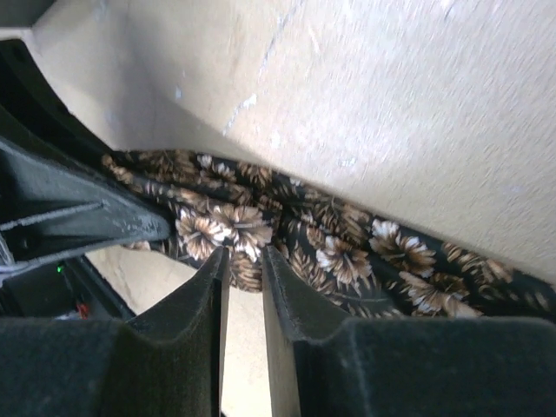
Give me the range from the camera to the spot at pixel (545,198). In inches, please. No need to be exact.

4

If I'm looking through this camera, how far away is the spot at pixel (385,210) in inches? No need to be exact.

6

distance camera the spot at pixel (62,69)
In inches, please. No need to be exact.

11

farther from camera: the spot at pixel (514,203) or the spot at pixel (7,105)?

spot at pixel (7,105)

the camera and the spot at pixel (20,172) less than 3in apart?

no

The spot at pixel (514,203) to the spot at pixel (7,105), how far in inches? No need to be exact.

8

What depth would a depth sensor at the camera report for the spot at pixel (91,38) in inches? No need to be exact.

10

